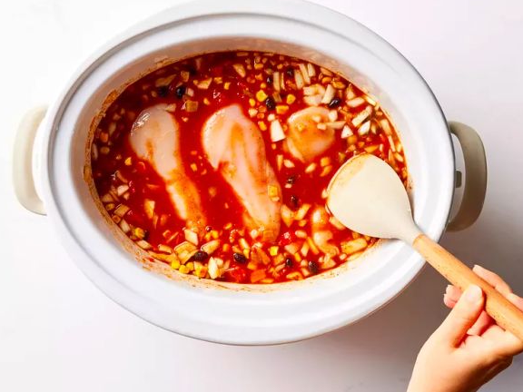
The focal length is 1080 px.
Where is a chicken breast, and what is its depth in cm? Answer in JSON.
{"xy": [244, 168], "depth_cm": 104.6}
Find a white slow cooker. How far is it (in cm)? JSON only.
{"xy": [235, 302], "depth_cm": 99.4}
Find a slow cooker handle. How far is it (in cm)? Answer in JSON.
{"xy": [469, 177], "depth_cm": 99.8}
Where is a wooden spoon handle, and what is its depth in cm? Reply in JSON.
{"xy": [494, 303], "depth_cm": 86.0}
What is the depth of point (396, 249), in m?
0.980
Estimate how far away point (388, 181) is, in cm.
99.2
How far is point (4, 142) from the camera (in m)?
1.123
